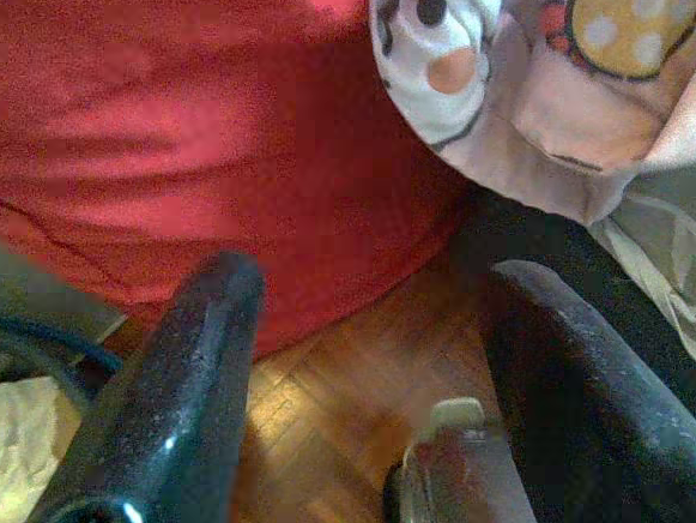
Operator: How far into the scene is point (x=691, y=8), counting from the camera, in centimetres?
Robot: 20.3cm
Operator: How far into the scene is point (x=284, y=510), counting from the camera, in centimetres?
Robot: 57.0cm
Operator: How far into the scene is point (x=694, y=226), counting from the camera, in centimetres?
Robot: 29.6cm
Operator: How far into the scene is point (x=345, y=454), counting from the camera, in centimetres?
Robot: 58.7cm
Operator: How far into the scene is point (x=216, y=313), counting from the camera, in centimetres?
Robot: 7.3cm
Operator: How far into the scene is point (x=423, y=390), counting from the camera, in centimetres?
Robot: 60.6cm
